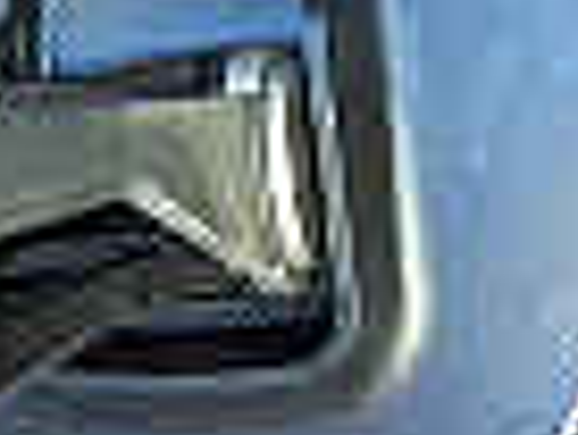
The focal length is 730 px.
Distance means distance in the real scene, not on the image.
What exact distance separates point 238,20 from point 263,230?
0.532 feet

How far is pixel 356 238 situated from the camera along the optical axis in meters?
0.39

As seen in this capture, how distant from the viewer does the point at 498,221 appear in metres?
0.38

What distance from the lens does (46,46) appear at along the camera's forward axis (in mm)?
464

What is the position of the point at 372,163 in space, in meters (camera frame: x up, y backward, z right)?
(0.029, -0.389, 0.043)

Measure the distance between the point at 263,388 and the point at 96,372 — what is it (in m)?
0.10

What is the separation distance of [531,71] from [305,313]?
0.579 feet

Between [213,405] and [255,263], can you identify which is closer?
[255,263]

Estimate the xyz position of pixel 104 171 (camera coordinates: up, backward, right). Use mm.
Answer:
(14, -220, -57)

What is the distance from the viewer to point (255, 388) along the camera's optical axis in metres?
0.41

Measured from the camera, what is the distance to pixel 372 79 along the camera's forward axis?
15.19 inches

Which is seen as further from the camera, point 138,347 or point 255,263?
point 138,347

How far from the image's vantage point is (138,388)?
0.43 meters

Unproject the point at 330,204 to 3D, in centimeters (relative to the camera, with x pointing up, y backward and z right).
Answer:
(0.7, -37.4, 2.0)

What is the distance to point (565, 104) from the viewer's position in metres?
0.36

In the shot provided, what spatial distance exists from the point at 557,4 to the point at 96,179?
25.4 centimetres

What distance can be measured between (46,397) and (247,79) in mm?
256

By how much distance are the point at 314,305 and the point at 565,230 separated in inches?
5.44

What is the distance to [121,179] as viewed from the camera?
228mm

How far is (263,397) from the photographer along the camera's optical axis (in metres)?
0.42
